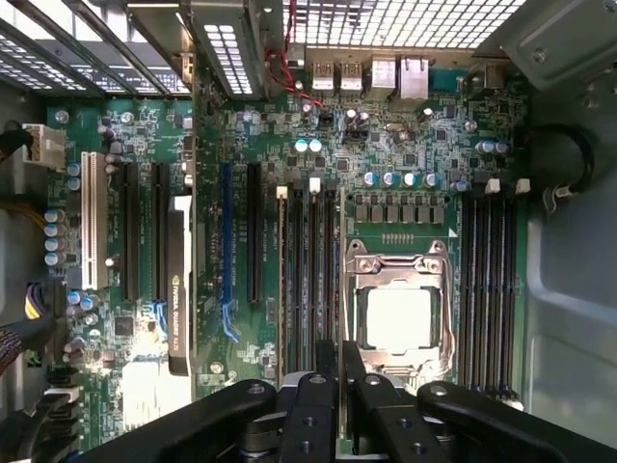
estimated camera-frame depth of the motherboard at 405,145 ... 25 cm
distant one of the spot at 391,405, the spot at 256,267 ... the spot at 256,267
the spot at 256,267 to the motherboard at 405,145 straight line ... 13 cm
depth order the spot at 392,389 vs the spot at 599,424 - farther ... the spot at 599,424
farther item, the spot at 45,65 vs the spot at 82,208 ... the spot at 82,208
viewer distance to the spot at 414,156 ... 25 cm
